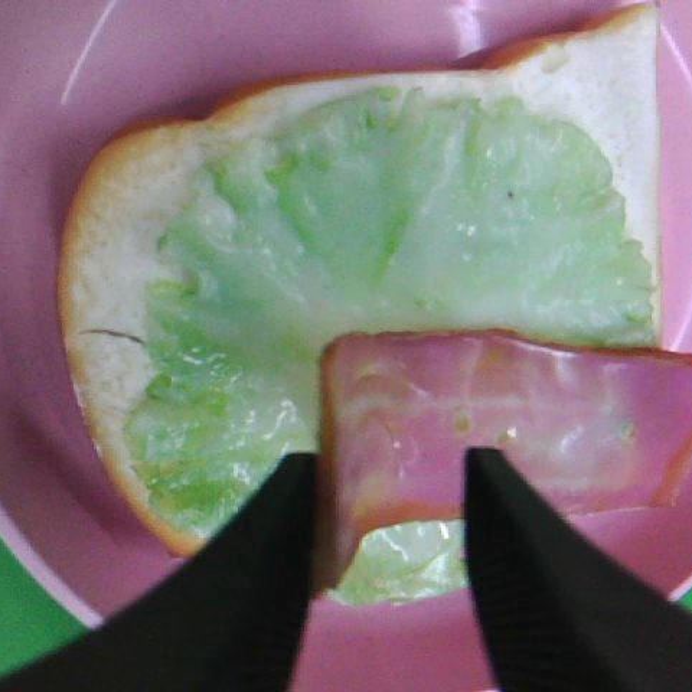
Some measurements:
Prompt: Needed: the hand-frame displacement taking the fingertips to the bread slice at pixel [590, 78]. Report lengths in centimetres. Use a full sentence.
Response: Reaching the bread slice at pixel [590, 78] means the fingers travel 4.4 cm to the right, 6.5 cm up and 5.8 cm forward.

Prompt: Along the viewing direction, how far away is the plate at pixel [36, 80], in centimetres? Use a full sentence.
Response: In camera coordinates, the plate has a depth of 12.6 cm.

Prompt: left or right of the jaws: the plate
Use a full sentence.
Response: In this image, the plate sits on the gripper's left.

